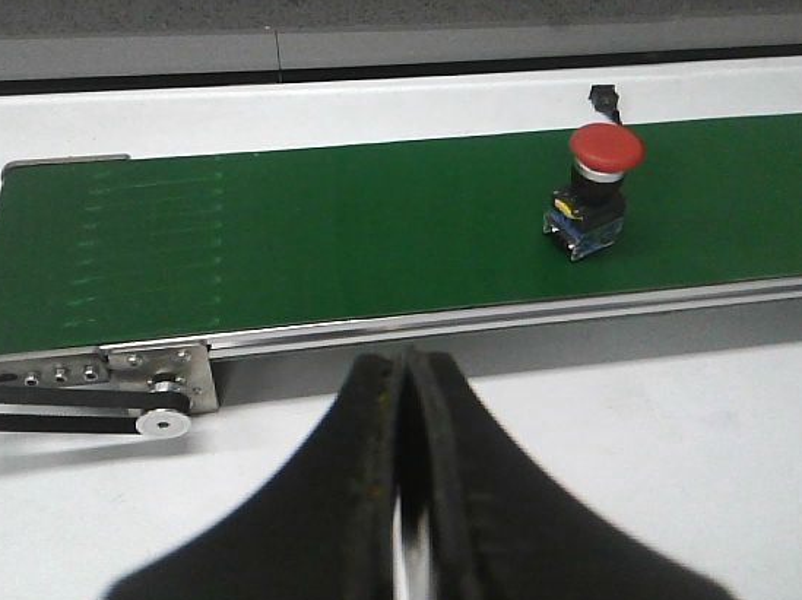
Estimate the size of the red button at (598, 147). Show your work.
True size ≈ 3.8 cm
Endpoints: (570, 147), (643, 147)
Size in the image = 643 − 570 = 73 px
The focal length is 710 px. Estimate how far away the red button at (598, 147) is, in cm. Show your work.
Depth = focal length × true size / size in the image = 710 × 3.8 / 73 = 37.0 cm
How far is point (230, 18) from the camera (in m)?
0.60
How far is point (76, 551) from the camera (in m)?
0.36
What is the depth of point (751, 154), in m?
0.49
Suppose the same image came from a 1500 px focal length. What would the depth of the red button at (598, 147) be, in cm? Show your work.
Depth = focal length × true size / size in the image = 1500 × 3.8 / 73 = 78.1 cm
